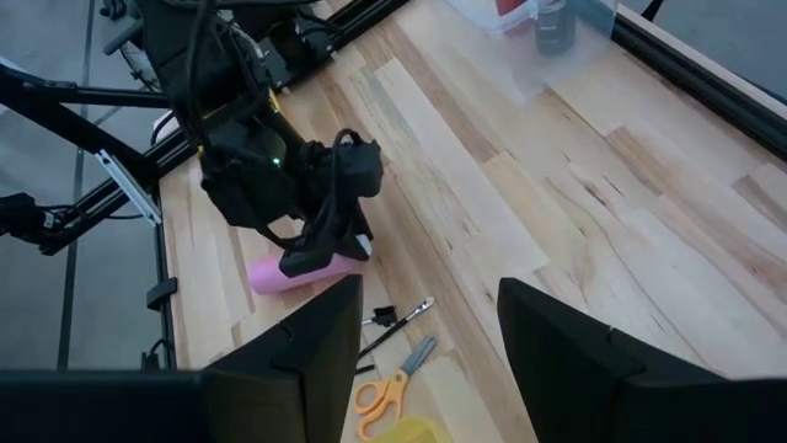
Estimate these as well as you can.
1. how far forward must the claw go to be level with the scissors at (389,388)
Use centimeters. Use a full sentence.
The forward offset of the scissors at (389,388) from the gripper's fingertips along the gripper's pointing direction is 24.0 cm.
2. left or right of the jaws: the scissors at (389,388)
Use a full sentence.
Relative to my fingers, the scissors at (389,388) is on my left.
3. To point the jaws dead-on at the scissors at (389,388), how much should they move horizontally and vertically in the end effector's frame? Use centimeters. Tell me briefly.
Move 1.7 cm left and 25.6 cm down.
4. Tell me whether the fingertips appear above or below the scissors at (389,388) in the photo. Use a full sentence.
In the photo, the fingertips are above the scissors at (389,388).
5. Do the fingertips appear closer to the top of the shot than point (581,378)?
Yes.
